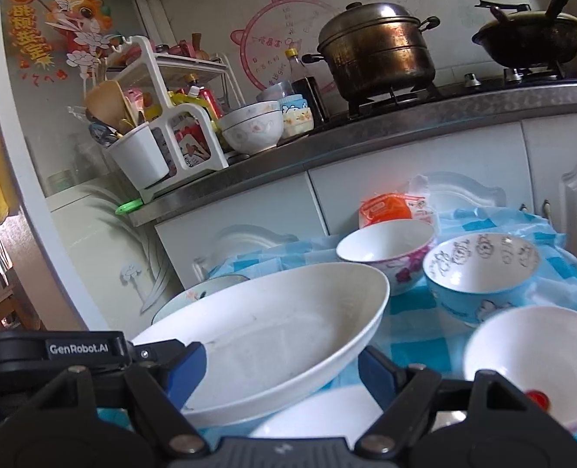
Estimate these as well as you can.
The depth of the point at (193, 48) minus the depth of the point at (388, 142) comes out to 293mm.
The depth of the point at (135, 219) minus the depth of the point at (108, 104) comes out to 162mm.
From the viewpoint of this photo, the point at (131, 48) is 551mm away.
